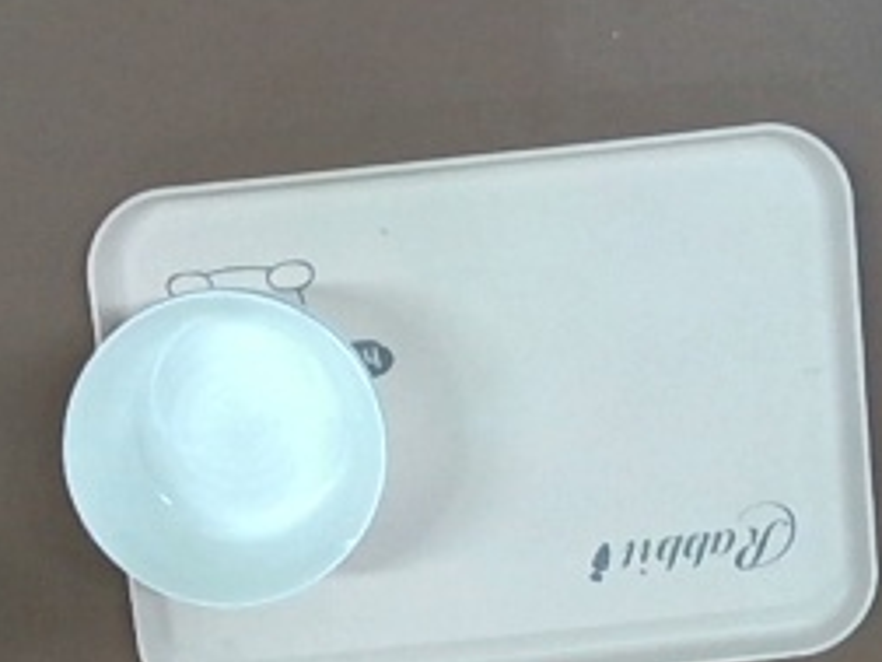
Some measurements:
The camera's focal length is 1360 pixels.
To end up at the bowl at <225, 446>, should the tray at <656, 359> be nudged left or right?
left

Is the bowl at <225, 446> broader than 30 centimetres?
no

